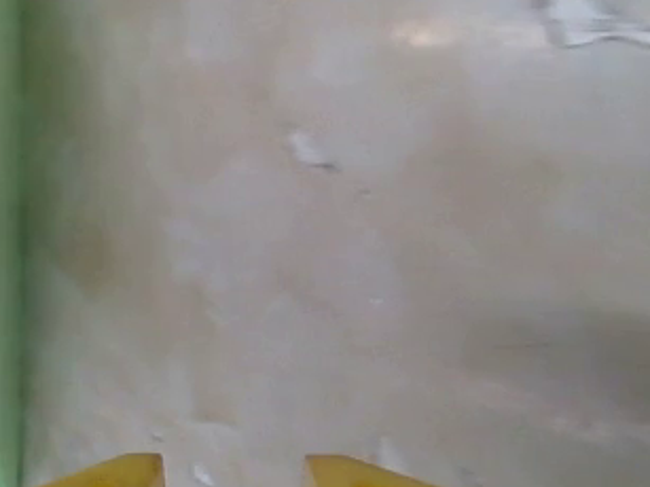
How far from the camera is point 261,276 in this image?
0.157 meters

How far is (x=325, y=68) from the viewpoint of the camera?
13.6 centimetres

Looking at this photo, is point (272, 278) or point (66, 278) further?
point (66, 278)

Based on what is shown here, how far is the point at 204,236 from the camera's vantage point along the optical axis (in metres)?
0.166

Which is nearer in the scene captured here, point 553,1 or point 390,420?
point 553,1

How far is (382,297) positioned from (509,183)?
0.101 ft

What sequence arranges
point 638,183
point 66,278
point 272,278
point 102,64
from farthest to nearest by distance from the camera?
point 66,278 → point 102,64 → point 272,278 → point 638,183

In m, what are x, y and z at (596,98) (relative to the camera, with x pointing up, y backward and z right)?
(0.018, -0.108, 0.034)

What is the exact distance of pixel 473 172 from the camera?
0.123 metres

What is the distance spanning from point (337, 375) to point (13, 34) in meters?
0.119

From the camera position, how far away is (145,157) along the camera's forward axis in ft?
0.570

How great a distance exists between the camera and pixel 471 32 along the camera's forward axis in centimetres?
11.8

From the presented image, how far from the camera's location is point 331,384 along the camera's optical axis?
0.151 meters

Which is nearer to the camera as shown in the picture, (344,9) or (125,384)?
(344,9)

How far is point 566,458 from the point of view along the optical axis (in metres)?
0.123

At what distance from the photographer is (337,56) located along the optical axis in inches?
5.27

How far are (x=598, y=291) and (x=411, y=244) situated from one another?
1.16 inches

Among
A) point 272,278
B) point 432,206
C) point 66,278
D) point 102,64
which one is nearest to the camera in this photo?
point 432,206

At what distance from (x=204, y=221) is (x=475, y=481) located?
0.069 metres

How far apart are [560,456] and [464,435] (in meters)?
0.015

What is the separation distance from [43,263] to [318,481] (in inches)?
5.81

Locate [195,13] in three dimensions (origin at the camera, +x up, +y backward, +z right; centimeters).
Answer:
(4.4, -15.4, -2.4)

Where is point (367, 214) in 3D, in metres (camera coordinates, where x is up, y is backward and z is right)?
(0.005, -0.137, 0.007)
